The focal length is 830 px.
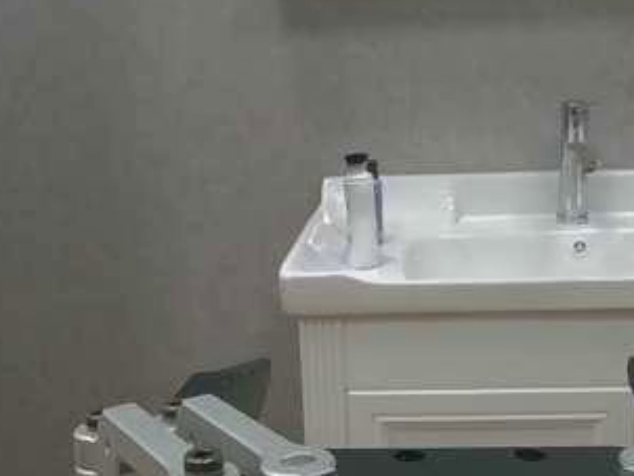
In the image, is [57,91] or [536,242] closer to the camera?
[536,242]

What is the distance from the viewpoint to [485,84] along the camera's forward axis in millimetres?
1288

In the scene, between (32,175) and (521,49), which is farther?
(32,175)

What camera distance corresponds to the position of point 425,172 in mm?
1336

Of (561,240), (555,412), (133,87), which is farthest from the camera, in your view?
(133,87)

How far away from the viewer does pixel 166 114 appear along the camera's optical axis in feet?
4.486

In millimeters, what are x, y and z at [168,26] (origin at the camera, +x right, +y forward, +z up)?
(-233, 1332, 339)

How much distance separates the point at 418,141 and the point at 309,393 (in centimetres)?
52.4

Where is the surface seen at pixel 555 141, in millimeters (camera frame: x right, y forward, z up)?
(385, 1297, 156)

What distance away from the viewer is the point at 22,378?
1515 mm

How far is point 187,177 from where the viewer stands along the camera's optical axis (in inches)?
54.67

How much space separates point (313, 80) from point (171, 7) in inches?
9.98

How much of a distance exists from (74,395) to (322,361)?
721 mm

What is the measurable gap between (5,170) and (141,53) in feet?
1.010

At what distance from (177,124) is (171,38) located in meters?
0.138

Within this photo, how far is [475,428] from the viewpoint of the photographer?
935 mm

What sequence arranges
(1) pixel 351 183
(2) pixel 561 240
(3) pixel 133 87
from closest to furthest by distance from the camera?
1. (1) pixel 351 183
2. (2) pixel 561 240
3. (3) pixel 133 87

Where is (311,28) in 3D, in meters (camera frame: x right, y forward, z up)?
(-0.007, 1.301, 0.333)

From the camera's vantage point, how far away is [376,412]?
94.9cm

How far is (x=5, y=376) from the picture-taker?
1.518m

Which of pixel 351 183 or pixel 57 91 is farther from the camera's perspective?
pixel 57 91

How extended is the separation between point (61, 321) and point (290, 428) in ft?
1.442

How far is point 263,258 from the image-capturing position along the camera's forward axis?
140.3cm
